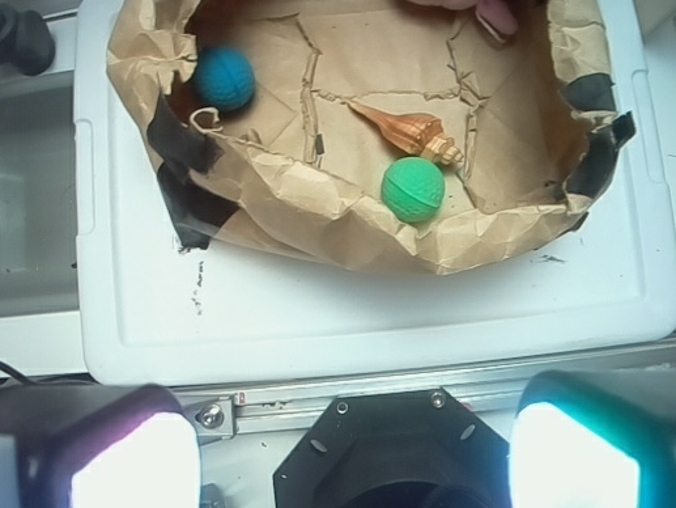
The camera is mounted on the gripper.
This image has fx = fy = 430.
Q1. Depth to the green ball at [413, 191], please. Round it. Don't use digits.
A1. twenty-six centimetres

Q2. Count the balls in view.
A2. There are two balls.

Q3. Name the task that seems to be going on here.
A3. Picking up small objects

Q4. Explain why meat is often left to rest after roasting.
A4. Resting helps the meat keep its juices when it is cut.

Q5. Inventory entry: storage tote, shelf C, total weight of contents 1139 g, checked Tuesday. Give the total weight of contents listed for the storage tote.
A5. 1139 g

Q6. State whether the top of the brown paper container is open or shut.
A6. The top of the brown paper container is open.

